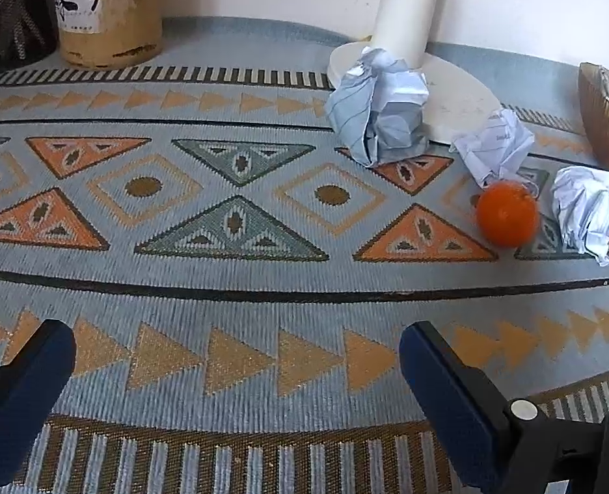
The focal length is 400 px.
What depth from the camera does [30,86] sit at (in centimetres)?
24.4

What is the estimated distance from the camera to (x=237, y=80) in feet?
0.928

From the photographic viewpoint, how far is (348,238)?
0.194 meters

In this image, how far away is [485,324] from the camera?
0.173 m

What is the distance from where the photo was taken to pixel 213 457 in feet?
0.385

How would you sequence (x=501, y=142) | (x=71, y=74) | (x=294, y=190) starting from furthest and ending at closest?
(x=71, y=74) > (x=501, y=142) > (x=294, y=190)

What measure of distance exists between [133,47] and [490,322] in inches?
12.35

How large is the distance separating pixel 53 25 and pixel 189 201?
0.278m

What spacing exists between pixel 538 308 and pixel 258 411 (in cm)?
15.1

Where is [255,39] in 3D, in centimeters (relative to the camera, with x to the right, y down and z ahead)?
(-4.1, -19.6, 34.1)

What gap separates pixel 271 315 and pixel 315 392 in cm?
3.7

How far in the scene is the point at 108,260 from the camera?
6.27 inches

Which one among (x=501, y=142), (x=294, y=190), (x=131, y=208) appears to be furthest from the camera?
(x=501, y=142)

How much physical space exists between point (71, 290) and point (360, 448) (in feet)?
0.425

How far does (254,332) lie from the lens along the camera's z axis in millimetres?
152

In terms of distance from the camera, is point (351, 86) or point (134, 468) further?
point (351, 86)

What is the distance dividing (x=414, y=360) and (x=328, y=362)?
5.3 centimetres

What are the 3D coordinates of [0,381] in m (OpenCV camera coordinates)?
(-0.062, 0.031, 0.063)

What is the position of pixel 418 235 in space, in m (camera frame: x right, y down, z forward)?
(0.060, -0.005, 0.204)

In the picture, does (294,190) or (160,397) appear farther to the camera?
(294,190)

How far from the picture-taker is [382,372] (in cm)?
15.0

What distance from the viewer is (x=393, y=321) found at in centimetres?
16.6

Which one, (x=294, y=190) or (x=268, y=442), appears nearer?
(x=268, y=442)
